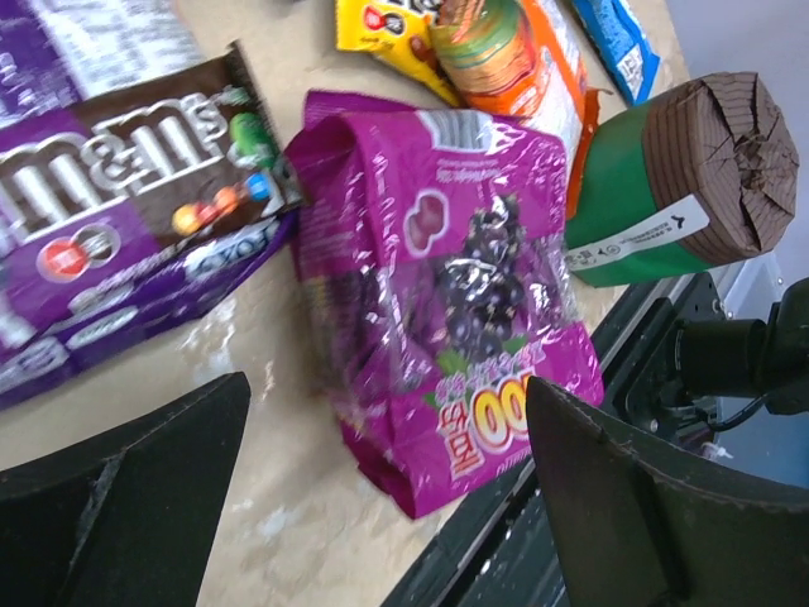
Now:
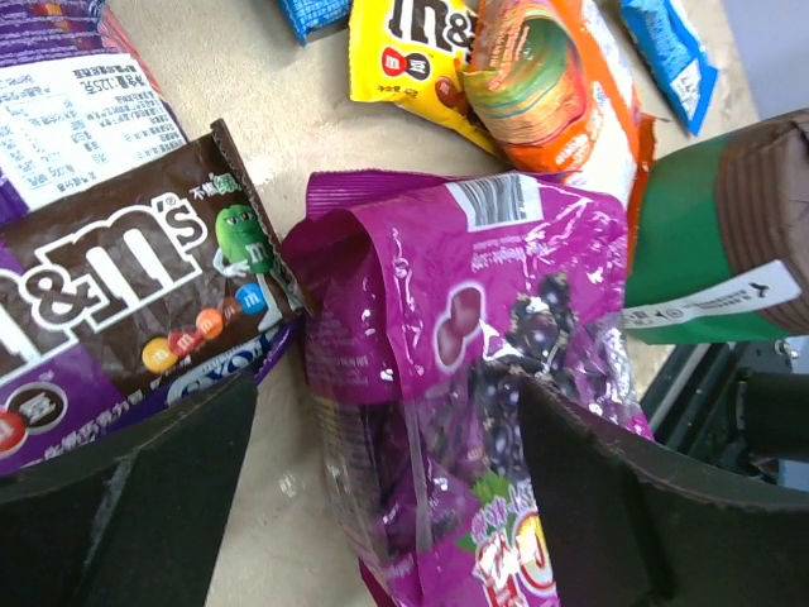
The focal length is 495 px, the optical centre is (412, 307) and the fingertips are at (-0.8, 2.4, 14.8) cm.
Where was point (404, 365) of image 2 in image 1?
[380, 242]
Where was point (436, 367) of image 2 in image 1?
[406, 248]
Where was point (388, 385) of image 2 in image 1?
[368, 263]
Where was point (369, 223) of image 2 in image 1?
[355, 124]
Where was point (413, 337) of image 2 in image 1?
[388, 221]
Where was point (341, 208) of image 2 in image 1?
[333, 115]
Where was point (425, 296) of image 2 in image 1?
[398, 190]
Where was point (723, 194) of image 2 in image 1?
[649, 141]
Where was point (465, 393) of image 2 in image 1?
[431, 283]
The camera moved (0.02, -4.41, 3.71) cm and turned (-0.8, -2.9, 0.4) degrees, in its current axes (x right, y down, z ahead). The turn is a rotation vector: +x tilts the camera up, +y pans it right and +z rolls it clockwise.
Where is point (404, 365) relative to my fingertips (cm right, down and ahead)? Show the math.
Same point in image 1: (380, 242)
Lens distortion: small
Without the rotation = (380, 242) rotated by (0.8, 2.9, -0.4) degrees = (405, 235)
Shift in y = 235 - 365 = -130 px
Pixels from centre = 235 - 307 = -72 px
Depth = (focal length * move down - pixels from centre * move ahead) / shift = (495 * (-4.41) - (-72) * 3.71) / (-130) = (-2182.95 - (-267.12)) / (-130) = -1915.83 / (-130) = 14.7 cm
Right of the camera = (x - centre x) * depth / focal length = (404 - 412) * 14.7 / 495 = -0.2 cm
Down from the camera = (y - centre y) * depth / focal length = (365 - 307) * 14.7 / 495 = 1.7 cm
Offset = (right, down, depth) - fingertips = (-0.2, 1.7, 14.7) - (-0.8, 2.4, 14.8) = (0.6, -0.7, -0.1) cm
If I closed now, would that point be between the fingertips? yes
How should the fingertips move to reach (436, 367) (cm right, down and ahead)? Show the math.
Same point in image 1: (406, 248)
Lens distortion: small
Without the rotation = (406, 248) rotated by (0.8, 2.9, -0.4) degrees = (431, 241)
Shift in y = 241 - 367 = -126 px
Pixels from centre = 241 - 307 = -66 px
Depth = (focal length * move down - pixels from centre * move ahead) / shift = (495 * (-4.41) - (-66) * 3.71) / (-126) = (-2182.95 - (-244.86)) / (-126) = -1938.09 / (-126) = 15.4 cm
Right of the camera = (x - centre x) * depth / focal length = (436 - 412) * 15.4 / 495 = 0.7 cm
Down from the camera = (y - centre y) * depth / focal length = (367 - 307) * 15.4 / 495 = 1.9 cm
Offset = (right, down, depth) - fingertips = (0.7, 1.9, 15.4) - (-0.8, 2.4, 14.8) = (1.5, -0.5, 0.6) cm
If I closed now, would that point be between the fingertips? maybe
